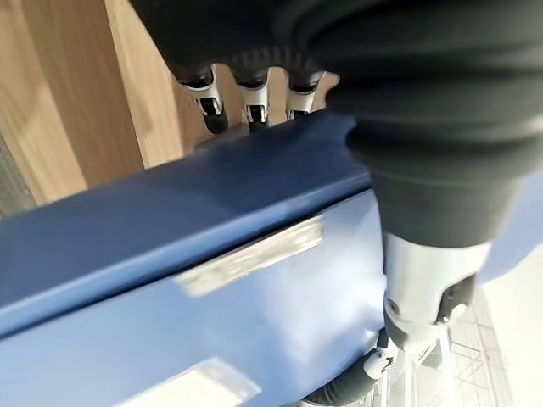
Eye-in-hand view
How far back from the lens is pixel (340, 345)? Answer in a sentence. Seen from the camera, pixel (340, 345) lies at a depth of 9.5 in.
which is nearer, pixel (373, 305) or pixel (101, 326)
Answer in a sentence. From the camera's viewpoint, the closer of pixel (373, 305) and pixel (101, 326) is pixel (101, 326).
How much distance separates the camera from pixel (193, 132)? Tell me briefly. Pixel (193, 132) lies at roughly 22.3 in from the camera.
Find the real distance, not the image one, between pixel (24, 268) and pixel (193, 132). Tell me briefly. The distance of pixel (24, 268) from pixel (193, 132) is about 21.2 in.
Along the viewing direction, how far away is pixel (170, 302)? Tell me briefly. Looking through the camera, pixel (170, 302) is about 3.8 in away.
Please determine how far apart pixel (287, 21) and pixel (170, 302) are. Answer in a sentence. The real-world distance between pixel (287, 21) and pixel (170, 302) is approximately 3.7 in.
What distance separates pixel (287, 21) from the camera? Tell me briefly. The picture puts pixel (287, 21) at a depth of 2.4 in.
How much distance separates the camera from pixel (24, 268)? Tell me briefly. Along the camera's viewing axis, pixel (24, 268) is 3.0 in out.
